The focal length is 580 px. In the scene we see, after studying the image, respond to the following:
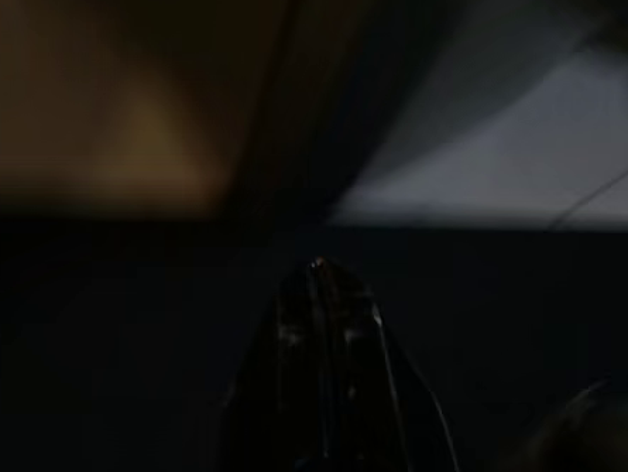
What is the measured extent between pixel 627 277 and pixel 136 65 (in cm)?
81.4

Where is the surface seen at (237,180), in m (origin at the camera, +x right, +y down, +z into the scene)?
(-0.111, -0.081, 0.828)

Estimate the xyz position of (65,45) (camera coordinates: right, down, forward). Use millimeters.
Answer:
(-370, -283, 820)

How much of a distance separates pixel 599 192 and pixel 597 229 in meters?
0.07

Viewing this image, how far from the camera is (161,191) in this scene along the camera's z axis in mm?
796

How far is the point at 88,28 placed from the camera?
2.739 feet

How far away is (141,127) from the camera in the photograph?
81.5 cm

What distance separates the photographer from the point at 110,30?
2.770 ft

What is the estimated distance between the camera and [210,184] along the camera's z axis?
0.81 metres

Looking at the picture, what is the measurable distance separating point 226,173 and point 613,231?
0.61 metres

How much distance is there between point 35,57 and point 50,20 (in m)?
0.06

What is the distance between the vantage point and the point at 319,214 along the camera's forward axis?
2.728ft

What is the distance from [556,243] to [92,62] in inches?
29.47

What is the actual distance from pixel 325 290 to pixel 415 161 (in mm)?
813

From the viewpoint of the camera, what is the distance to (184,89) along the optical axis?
31.82 inches

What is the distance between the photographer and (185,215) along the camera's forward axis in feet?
2.60

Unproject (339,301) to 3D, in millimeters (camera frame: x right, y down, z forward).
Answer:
(4, 10, 92)

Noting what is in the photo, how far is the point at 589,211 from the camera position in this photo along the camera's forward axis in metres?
0.94
